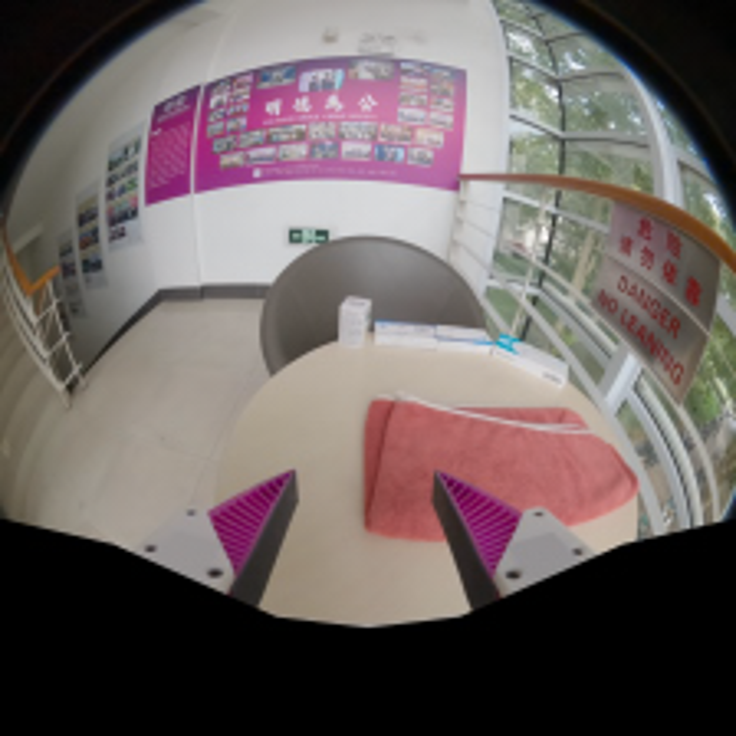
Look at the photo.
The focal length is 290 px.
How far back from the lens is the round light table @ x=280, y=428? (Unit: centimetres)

About 33.5 centimetres.

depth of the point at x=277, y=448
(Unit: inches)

About 12.2 inches.

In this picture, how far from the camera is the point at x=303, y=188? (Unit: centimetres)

About 186.0 centimetres.

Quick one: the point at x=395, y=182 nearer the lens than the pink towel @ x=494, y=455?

No.

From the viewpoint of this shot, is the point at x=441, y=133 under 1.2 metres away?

No.

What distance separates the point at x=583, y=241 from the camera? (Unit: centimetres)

About 160.0 centimetres.

